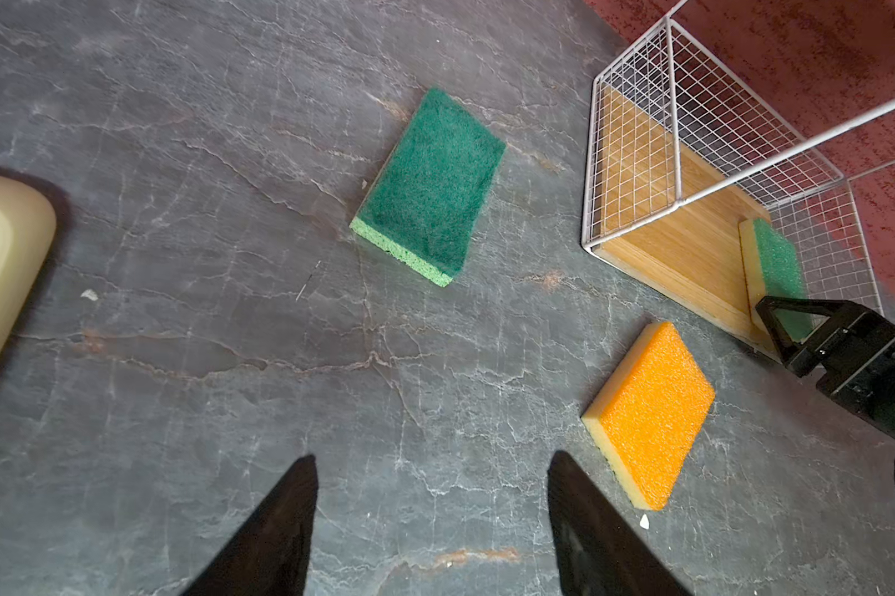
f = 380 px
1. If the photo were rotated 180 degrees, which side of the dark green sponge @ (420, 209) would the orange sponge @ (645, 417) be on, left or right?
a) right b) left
b
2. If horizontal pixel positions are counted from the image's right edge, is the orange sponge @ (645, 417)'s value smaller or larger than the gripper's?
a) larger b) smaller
b
